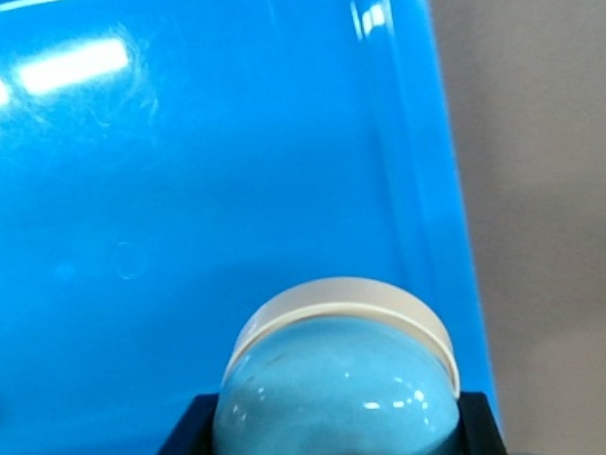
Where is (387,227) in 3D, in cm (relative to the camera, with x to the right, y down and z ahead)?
(3.4, 0.0, 23.6)

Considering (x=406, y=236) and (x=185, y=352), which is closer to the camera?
(x=406, y=236)

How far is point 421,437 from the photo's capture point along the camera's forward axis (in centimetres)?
12.7

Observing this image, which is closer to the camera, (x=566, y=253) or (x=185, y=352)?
(x=566, y=253)

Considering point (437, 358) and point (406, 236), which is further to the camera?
point (406, 236)

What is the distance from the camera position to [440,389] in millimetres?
132

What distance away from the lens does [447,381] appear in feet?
0.452

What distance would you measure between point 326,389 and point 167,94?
150 mm

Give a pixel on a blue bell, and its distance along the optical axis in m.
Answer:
(335,424), 0.125 m

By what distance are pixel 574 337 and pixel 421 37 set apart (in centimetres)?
14.3

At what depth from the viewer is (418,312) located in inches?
5.73

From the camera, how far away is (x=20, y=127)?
25.0 cm

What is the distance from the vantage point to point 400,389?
0.418 feet

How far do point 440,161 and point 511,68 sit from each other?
0.052 meters

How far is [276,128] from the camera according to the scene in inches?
9.13

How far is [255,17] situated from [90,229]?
111mm

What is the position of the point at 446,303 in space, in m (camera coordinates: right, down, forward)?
(0.052, 0.027, 0.213)

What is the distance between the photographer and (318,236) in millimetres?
242
